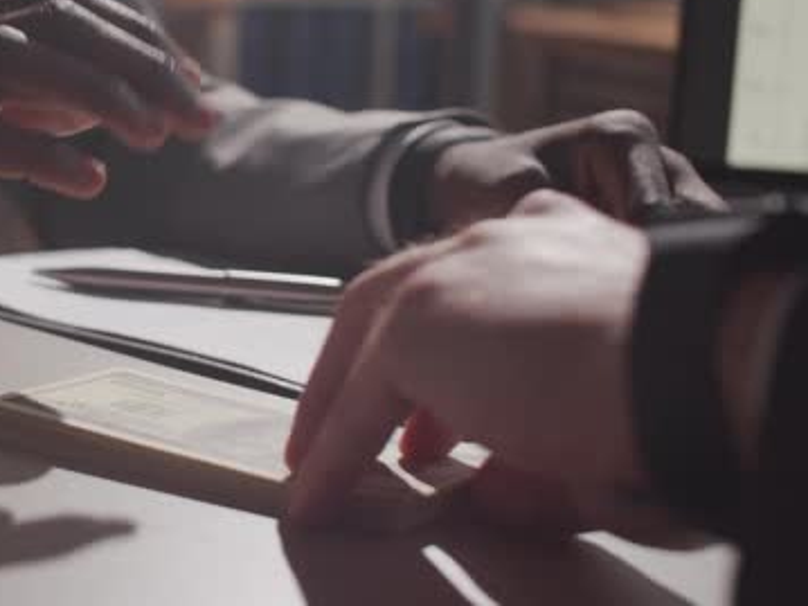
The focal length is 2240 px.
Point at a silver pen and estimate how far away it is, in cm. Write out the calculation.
Pixel: (210, 287)
Edge pixels: (39, 273), (340, 296)
Apparent size = sqrt((340 - 39)**2 + (296 - 273)**2) = 302 px
Real size ~ 12.1 cm
Depth = focal length * real size / apparent size = 2240 * 12.1 / 302 = 89.7 cm
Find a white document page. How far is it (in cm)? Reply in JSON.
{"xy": [138, 316], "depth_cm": 86.2}
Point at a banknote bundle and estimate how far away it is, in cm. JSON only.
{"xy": [199, 447], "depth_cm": 67.7}
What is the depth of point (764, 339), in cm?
55.8
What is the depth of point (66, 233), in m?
1.20
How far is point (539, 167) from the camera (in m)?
0.92
